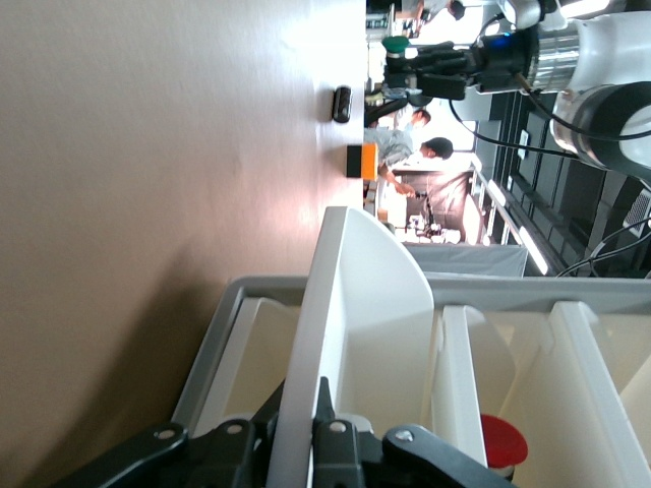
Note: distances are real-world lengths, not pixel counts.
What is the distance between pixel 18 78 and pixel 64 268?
6.1 centimetres

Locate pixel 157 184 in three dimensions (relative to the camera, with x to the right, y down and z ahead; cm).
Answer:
(-8.2, -3.1, 18.9)

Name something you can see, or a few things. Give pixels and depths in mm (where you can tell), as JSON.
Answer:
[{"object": "button", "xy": [395, 44]}, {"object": "orange box", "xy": [355, 161], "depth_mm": 865}, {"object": "black cylinder", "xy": [342, 104], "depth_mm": 709}]

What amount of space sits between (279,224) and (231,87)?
0.515 feet

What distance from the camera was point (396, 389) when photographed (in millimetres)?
260

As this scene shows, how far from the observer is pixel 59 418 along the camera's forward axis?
13.7cm

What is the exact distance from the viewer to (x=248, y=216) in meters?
0.312

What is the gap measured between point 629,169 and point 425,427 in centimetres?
47.0

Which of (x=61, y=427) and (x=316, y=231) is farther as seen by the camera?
(x=316, y=231)

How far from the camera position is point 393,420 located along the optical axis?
26.7cm

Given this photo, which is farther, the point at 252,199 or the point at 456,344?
the point at 252,199

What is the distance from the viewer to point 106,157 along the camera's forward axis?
15.4cm

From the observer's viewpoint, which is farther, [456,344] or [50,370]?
[456,344]

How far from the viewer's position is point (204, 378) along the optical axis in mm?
222

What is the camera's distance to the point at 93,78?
0.477 feet

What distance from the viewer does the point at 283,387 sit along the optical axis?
148mm

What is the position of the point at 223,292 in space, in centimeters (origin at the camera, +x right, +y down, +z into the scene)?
(-7.2, 3.0, 26.8)

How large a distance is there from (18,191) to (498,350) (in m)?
0.273
